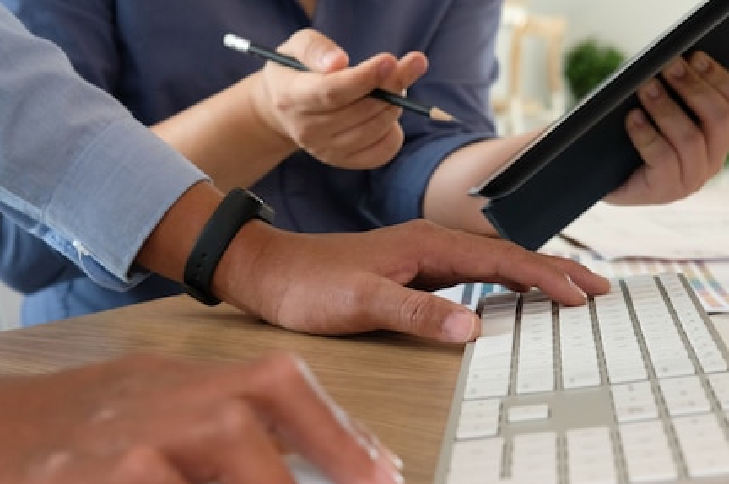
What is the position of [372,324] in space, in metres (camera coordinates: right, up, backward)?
(0.00, -0.05, -0.64)

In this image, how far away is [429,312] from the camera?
0.61m

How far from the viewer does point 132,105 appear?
3.58 ft

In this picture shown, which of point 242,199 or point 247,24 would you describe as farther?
point 247,24

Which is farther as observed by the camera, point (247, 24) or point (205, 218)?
point (247, 24)

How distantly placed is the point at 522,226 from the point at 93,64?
48 centimetres

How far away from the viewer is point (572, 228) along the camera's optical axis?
3.51ft

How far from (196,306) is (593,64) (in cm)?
496

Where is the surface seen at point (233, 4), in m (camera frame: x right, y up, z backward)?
(-0.13, 0.23, -1.07)

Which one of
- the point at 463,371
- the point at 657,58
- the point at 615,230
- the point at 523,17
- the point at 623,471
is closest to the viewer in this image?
the point at 623,471

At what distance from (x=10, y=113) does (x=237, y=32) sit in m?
0.44

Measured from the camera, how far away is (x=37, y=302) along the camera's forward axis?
106cm

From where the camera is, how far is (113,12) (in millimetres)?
1054

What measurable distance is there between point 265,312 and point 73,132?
16 cm

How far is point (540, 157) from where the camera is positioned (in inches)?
27.2

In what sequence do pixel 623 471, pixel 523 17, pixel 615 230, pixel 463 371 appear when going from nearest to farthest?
1. pixel 623 471
2. pixel 463 371
3. pixel 615 230
4. pixel 523 17

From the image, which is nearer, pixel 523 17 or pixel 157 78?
pixel 157 78

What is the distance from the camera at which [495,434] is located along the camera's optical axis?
42 cm

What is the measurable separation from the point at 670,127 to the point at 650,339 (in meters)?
0.35

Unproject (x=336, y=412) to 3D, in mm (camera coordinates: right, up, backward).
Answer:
(-9, -57, -359)

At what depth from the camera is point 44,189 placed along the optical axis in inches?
26.5

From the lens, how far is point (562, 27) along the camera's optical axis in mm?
5415

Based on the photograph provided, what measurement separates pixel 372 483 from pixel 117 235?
1.22 feet
